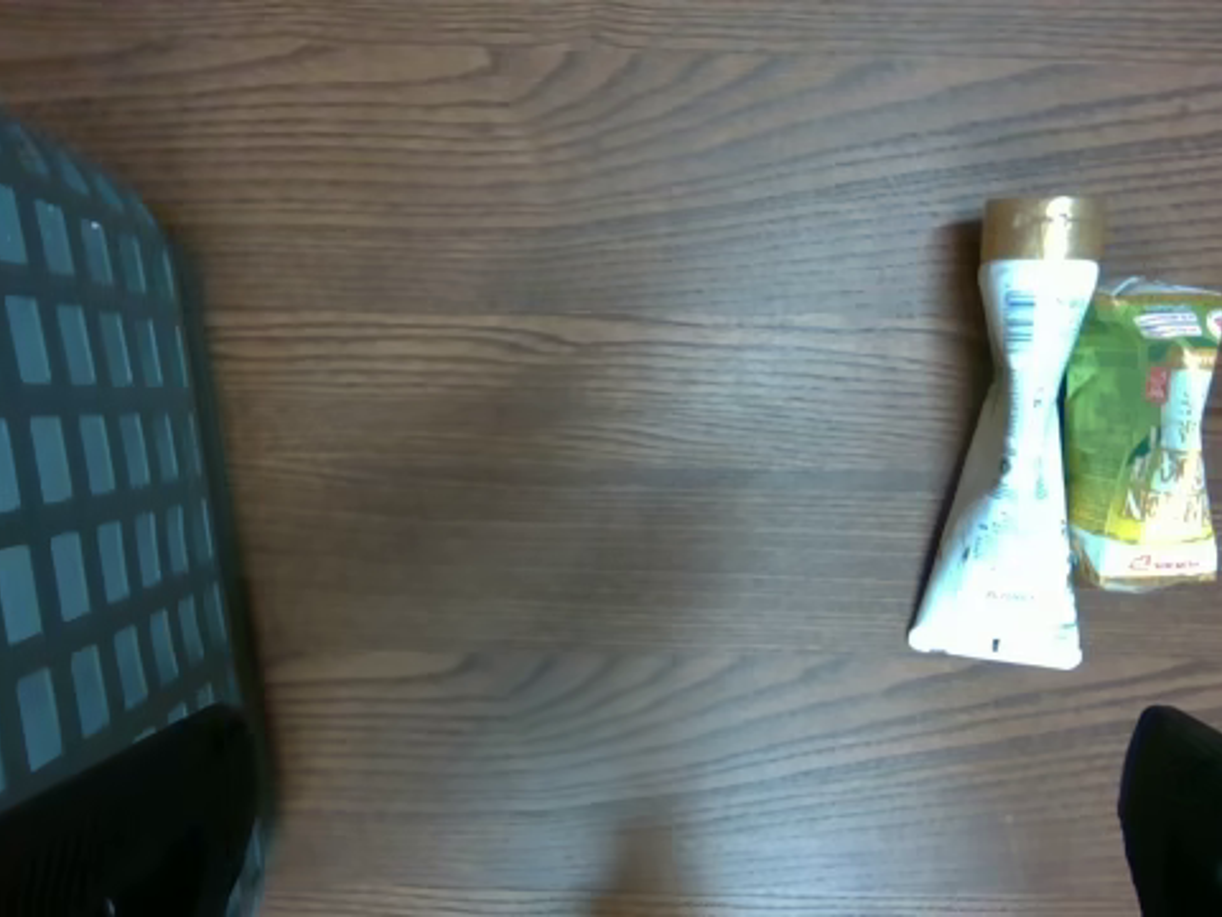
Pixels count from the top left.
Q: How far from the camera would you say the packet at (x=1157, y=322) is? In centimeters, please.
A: The packet at (x=1157, y=322) sits about 33.4 centimeters away.
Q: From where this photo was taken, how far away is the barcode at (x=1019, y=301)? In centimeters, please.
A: Looks like 33.9 centimeters.
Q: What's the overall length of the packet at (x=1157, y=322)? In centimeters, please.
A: close to 13.3 centimeters
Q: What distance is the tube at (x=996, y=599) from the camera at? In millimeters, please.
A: About 376 millimeters from the camera.
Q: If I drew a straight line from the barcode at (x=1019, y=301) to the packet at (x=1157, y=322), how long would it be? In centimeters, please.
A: 5.6 centimeters or so.
